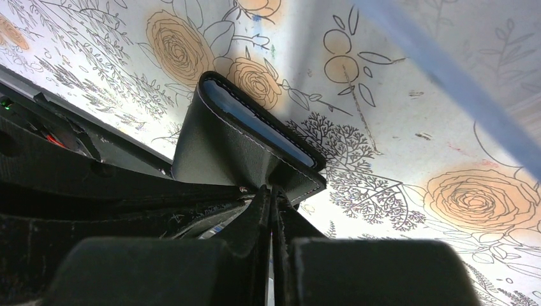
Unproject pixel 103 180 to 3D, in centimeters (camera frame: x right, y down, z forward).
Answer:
(-6.2, 0.9, 10.0)

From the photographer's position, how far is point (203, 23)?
0.373ft

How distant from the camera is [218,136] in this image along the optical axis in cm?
13.9

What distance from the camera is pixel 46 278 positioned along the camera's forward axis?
6.6 centimetres

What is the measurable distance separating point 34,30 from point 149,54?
0.372 feet

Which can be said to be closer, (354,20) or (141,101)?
(354,20)

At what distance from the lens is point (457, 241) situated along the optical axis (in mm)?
133

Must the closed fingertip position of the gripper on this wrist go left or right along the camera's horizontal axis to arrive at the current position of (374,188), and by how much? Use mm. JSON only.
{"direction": "right", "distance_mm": 50}

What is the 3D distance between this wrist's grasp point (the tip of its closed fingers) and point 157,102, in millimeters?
95

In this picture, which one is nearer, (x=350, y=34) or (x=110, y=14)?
(x=350, y=34)

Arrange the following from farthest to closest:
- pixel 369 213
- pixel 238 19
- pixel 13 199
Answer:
pixel 369 213, pixel 238 19, pixel 13 199

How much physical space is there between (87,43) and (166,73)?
0.06 metres

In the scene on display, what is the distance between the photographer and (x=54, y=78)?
0.23 metres

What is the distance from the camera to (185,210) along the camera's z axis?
0.407ft

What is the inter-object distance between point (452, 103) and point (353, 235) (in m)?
0.11

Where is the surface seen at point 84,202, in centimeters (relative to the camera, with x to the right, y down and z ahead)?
(-6.2, 1.5, 9.0)

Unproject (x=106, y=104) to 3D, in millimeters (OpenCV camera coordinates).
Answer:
(-132, -41, 217)

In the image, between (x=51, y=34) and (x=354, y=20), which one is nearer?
(x=354, y=20)

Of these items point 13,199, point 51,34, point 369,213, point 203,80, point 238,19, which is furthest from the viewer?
point 51,34

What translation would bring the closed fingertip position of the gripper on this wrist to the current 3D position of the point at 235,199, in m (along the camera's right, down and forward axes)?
(-0.020, 0.006, 0.006)

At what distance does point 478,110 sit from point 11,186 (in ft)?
0.44

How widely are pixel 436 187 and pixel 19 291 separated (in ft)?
0.45

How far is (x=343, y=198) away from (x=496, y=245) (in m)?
0.07

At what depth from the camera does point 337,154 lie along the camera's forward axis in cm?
13.0

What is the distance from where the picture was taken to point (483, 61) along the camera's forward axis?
2.98 inches

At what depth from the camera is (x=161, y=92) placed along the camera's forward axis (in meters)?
0.17

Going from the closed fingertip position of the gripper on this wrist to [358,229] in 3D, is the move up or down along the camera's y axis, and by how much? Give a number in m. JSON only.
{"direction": "down", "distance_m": 0.026}
